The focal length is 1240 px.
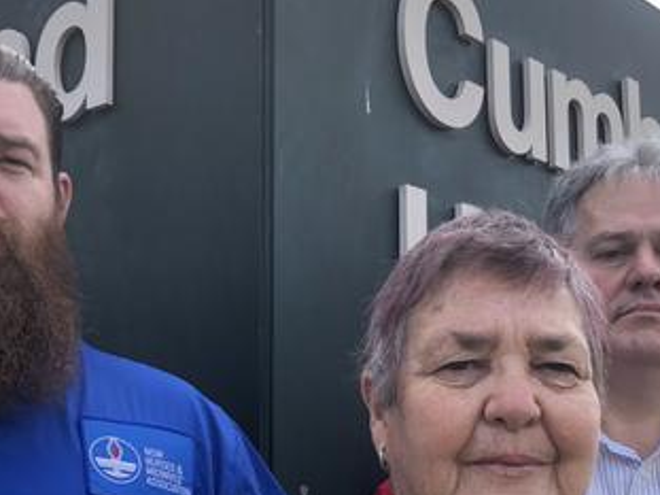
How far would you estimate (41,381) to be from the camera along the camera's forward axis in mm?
2203

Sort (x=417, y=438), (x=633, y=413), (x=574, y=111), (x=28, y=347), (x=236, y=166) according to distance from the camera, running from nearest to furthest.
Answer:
(x=417, y=438) < (x=28, y=347) < (x=633, y=413) < (x=236, y=166) < (x=574, y=111)

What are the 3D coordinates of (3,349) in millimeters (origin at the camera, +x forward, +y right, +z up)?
(2183, -577, -180)

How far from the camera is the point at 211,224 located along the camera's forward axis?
10.3 feet

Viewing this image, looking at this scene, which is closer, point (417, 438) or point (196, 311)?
point (417, 438)

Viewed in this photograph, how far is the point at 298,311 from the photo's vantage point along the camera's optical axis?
3.06m

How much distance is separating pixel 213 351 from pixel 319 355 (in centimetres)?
27

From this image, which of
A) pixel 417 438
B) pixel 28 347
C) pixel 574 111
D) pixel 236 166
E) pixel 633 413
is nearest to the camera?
pixel 417 438

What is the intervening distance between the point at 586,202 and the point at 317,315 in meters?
0.76

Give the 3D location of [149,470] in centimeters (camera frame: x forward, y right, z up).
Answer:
(217, -31, -39)

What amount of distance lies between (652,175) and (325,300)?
886mm

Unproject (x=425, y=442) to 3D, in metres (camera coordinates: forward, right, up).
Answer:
(1.76, 0.13, -0.27)

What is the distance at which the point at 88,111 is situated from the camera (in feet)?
11.5

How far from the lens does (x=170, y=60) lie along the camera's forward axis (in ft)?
10.9

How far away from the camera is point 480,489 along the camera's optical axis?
5.69 feet

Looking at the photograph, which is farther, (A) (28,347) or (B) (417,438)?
(A) (28,347)

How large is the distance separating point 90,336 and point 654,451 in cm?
164

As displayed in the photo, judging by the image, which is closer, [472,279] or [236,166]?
[472,279]

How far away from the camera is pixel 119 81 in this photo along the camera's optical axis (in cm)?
346

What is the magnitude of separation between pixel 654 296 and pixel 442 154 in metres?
1.11

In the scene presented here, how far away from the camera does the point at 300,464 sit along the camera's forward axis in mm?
3016

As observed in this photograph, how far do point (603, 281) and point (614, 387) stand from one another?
9.0 inches

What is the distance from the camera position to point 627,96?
4632 mm
